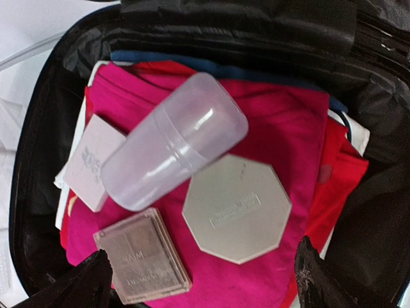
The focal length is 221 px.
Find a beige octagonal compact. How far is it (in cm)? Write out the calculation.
Position in the image: (236, 208)
Edges: (187, 194), (286, 224)
Apparent size = √((286 − 187)² + (224 − 194)²) = 103 px
Physical size ≈ 6.2 cm
Distance = focal length × physical size / apparent size = 221 × 6.2 / 103 = 13.3 cm
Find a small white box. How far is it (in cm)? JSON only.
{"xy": [92, 161], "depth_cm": 17.9}
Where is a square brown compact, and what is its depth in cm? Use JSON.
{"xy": [142, 256], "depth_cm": 15.2}
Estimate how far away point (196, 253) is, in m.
0.150
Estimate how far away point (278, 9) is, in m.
0.140
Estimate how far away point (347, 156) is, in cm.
15.0
